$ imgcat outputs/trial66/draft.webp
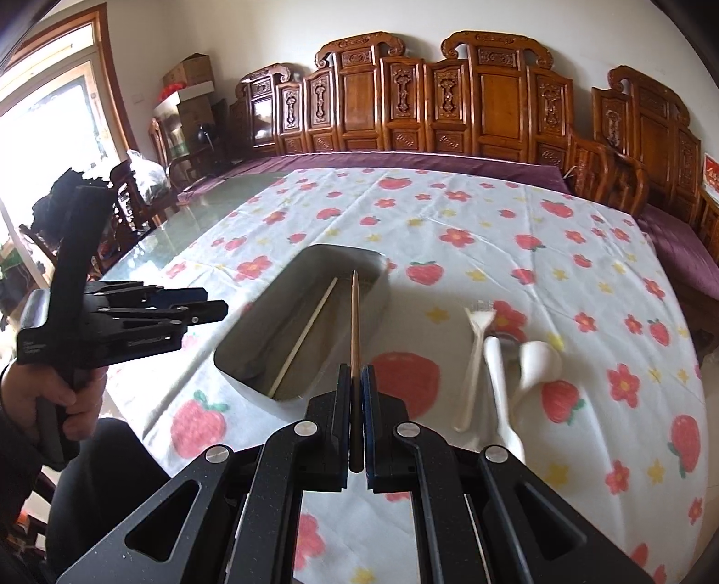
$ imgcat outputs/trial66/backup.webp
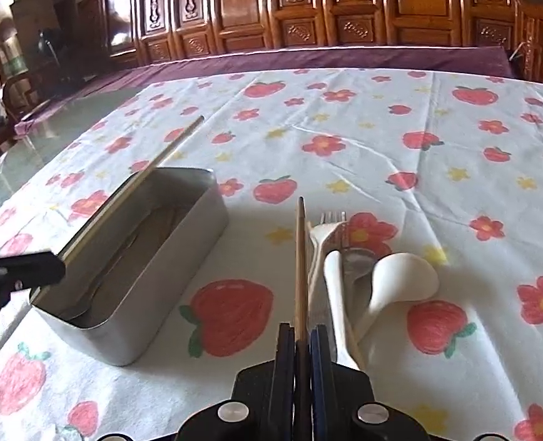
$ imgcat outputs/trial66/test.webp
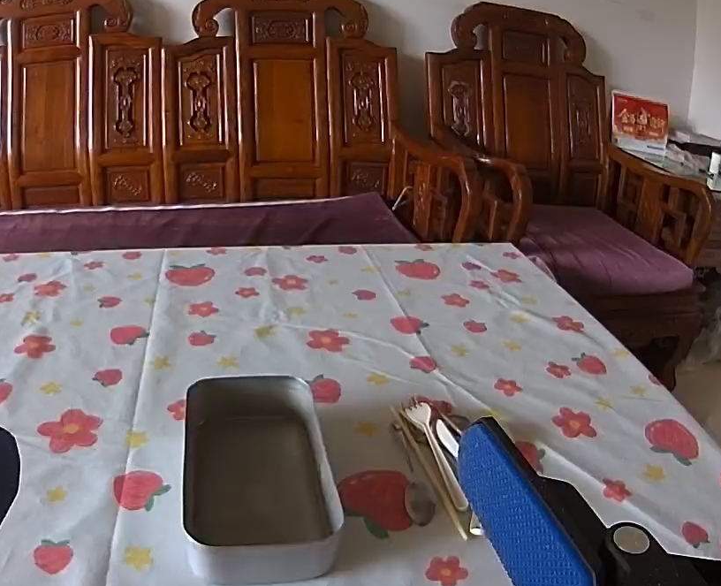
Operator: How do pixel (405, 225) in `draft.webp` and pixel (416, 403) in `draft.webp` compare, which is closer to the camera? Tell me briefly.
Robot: Pixel (416, 403) in `draft.webp`, by the look of it.
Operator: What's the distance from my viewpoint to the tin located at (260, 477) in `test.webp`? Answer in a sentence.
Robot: I'd estimate 48 cm.
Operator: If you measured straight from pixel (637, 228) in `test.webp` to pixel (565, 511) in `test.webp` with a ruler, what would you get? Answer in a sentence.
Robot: I'd say 178 cm.
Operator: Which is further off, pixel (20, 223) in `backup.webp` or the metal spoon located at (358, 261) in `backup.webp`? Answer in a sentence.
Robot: I think pixel (20, 223) in `backup.webp`.
